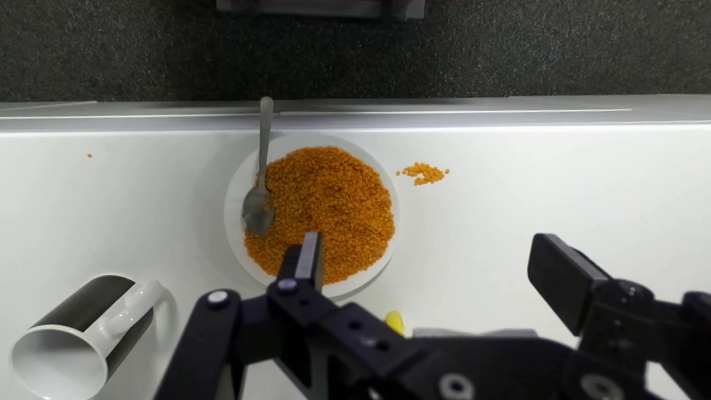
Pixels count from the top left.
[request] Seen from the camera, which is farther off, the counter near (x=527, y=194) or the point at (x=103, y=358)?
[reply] The counter near (x=527, y=194).
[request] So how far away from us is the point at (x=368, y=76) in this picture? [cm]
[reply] Roughly 123.6 centimetres.
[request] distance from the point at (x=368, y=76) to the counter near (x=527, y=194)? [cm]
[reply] Roughly 89.7 centimetres.
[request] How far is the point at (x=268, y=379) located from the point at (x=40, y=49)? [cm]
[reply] Roughly 124.3 centimetres.
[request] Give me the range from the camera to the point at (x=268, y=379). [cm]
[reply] Roughly 49.2 centimetres.
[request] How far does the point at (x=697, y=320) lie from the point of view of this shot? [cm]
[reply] Roughly 11.0 centimetres.
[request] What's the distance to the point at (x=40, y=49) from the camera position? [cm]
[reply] Roughly 116.7 centimetres.
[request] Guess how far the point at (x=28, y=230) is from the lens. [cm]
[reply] Roughly 43.1 centimetres.
